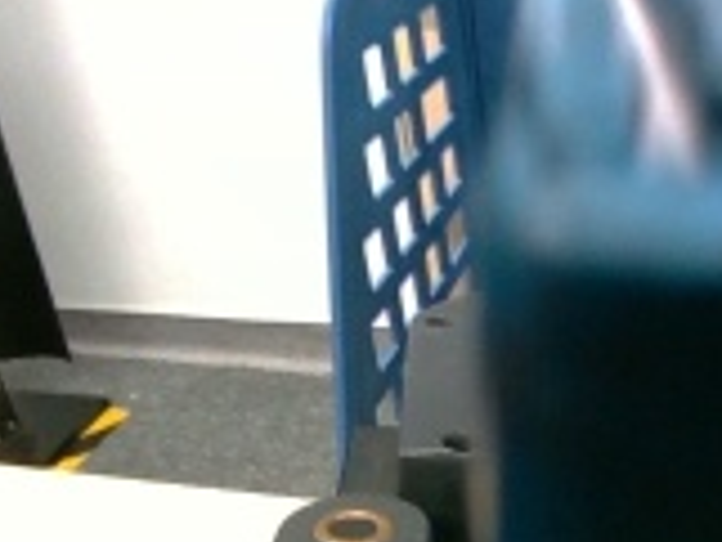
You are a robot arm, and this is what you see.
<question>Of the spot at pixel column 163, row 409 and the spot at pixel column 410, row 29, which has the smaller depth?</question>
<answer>The spot at pixel column 410, row 29</answer>
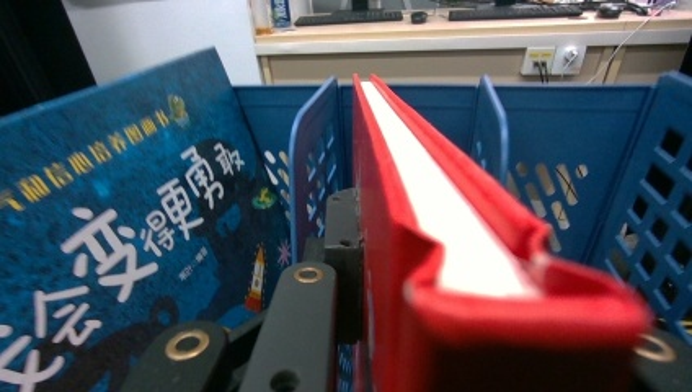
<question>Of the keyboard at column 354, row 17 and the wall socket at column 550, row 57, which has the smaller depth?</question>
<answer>The wall socket</answer>
